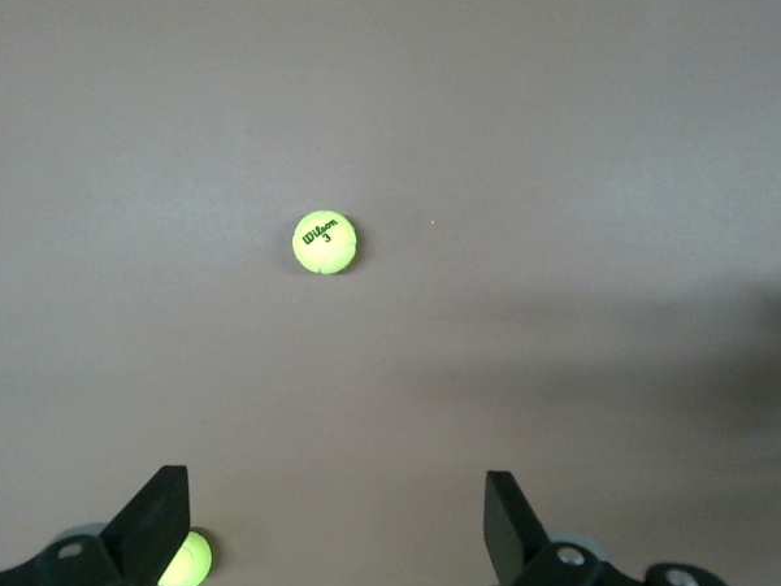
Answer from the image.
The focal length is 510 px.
Lining up with the tennis ball at pixel <326, 237> — what's the left/right and up/down move for the gripper?
(A) 3.4 cm right, 10.4 cm down
(B) 3.4 cm right, 10.4 cm up
(C) 3.4 cm left, 10.4 cm up
(D) 3.4 cm left, 10.4 cm down
=> (C)
The tennis ball at pixel <326, 237>: still ahead of the fingertips after they advance 30 cm in the direction they face?
(A) Yes
(B) No
=> (A)
